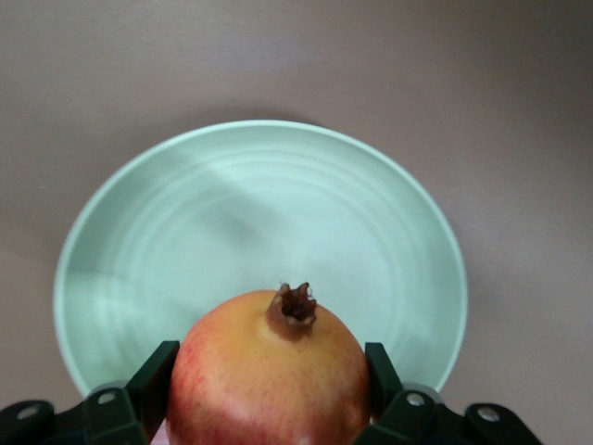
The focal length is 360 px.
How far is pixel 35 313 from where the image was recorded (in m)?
0.22

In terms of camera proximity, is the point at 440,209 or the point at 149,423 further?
the point at 440,209

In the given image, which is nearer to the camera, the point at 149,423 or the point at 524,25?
the point at 149,423

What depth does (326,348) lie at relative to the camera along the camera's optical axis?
120 millimetres

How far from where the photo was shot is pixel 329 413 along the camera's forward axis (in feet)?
0.35

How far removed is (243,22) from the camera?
180 millimetres

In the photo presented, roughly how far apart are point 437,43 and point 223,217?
0.15m

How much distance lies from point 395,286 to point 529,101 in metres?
0.13

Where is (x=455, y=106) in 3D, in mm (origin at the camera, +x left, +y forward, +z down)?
(-87, 199, -66)

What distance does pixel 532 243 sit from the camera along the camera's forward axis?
0.740 feet

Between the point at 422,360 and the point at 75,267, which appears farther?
the point at 422,360

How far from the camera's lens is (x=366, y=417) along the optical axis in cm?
11.9

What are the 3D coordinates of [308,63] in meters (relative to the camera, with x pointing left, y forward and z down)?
(-0.005, 0.188, -0.084)

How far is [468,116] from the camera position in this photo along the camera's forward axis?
201 millimetres

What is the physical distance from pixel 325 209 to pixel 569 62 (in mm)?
157

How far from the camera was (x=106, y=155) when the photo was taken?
19.3 centimetres
